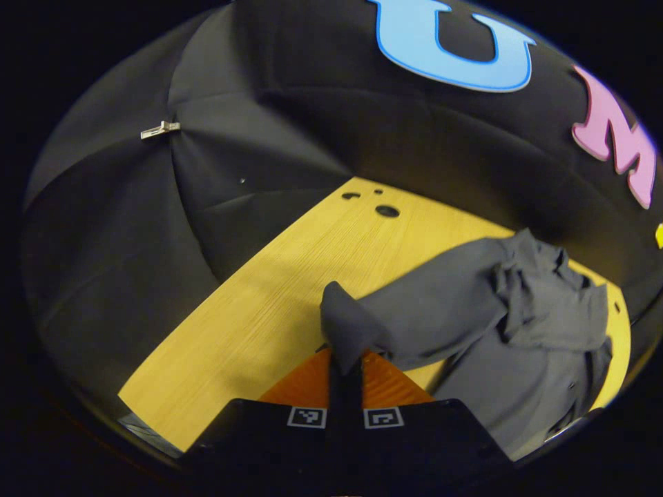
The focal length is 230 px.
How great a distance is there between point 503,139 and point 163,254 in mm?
821

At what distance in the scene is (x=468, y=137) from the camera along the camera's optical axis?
1.020ft

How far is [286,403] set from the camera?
0.230 ft

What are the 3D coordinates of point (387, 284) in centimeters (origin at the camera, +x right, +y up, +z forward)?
(7.8, -5.7, 30.2)

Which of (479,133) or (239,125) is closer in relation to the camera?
(479,133)

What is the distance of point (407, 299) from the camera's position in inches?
10.97

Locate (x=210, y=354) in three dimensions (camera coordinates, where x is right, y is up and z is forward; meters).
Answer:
(-0.155, -0.148, 0.218)

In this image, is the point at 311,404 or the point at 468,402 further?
the point at 468,402

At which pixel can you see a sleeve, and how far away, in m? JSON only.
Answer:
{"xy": [416, 310], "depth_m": 0.265}

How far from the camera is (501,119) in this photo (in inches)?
9.41

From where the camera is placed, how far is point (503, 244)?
36.3 centimetres

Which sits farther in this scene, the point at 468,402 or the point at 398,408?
the point at 468,402

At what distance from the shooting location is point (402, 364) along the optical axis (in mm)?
210

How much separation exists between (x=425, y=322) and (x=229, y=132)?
0.585 metres

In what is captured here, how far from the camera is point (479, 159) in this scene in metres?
0.336

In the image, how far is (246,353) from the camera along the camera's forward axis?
223 millimetres

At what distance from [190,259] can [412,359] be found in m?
0.600

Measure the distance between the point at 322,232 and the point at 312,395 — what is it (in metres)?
0.341
